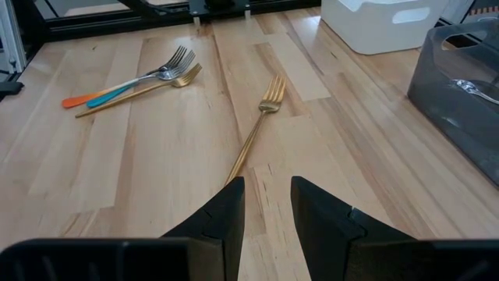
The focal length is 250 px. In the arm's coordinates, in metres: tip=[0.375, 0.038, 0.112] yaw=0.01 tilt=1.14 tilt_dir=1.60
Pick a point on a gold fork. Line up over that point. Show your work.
Gold fork: pixel (269, 106)
Spot straight below the gripper: (269, 277)
Error right in the image ≈ 0.012 m
Error up in the image ≈ 0.201 m
Image right, in the arm's axes = (cos(yaw), sin(yaw)) = (cos(0.01), sin(0.01)) = (1.000, 0.010)
Image up, in the arm's axes = (-sin(yaw), cos(yaw)) = (-0.010, 1.000)
Move = error right * image right + error up * image up = 0.012 * (1.000, 0.010) + 0.201 * (-0.010, 1.000) = (0.010, 0.201) m
Target = tip + move = (0.375, 0.038) + (0.010, 0.201) = (0.385, 0.239) m
Length of the move = sqrt(0.010^2 + 0.201^2) = 0.201 m
Lined up already (within 0.02 m)? 0.201 >= 0.02, so no
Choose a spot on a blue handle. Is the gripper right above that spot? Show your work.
Blue handle: pixel (99, 101)
Spot straight below the gripper: (269, 277)
Error right in the image ≈ -0.227 m
Error up in the image ≈ 0.228 m
Image right, in the arm's axes = (cos(yaw), sin(yaw)) = (cos(0.01), sin(0.01)) = (1.000, 0.010)
Image up, in the arm's axes = (-sin(yaw), cos(yaw)) = (-0.010, 1.000)
Move = error right * image right + error up * image up = -0.227 * (1.000, 0.010) + 0.228 * (-0.010, 1.000) = (-0.229, 0.226) m
Target = tip + move = (0.375, 0.038) + (-0.229, 0.226) = (0.146, 0.264) m
Length of the move = sqrt((-0.229)^2 + 0.226^2) = 0.322 m
Lined up (within 0.02 m)? 0.322 >= 0.02, so no
